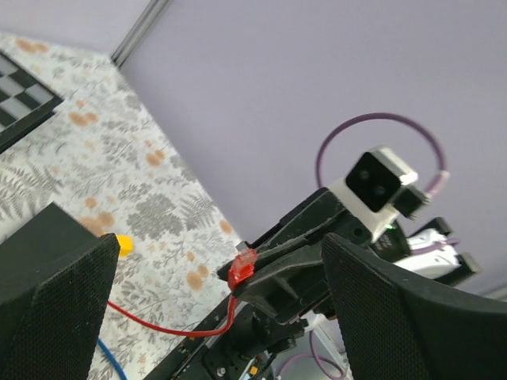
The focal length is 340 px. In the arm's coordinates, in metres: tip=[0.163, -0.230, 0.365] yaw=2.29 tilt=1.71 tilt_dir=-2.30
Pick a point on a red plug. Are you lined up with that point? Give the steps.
Red plug: at (242, 268)
Spot straight below the gripper: below the picture
Gap right in the picture ≈ 0.048 m
Gap up in the picture ≈ 0.027 m
Picture right, in the arm's axes = (cos(yaw), sin(yaw)) = (cos(2.29), sin(2.29)) = (-0.659, 0.752)
Picture up, in the arm's axes = (-sin(yaw), cos(yaw)) = (-0.752, -0.659)
Move = gap right × picture right + gap up × picture up = 0.048 × (-0.659, 0.752) + 0.027 × (-0.752, -0.659) = (-0.052, 0.018) m
Target = tip + move = (0.163, -0.230) + (-0.052, 0.018) = (0.111, -0.212) m
Length of the move = √((-0.052)² + 0.018²) = 0.055 m
Lined up (within 0.02 m)? 0.055 ≥ 0.02, so no
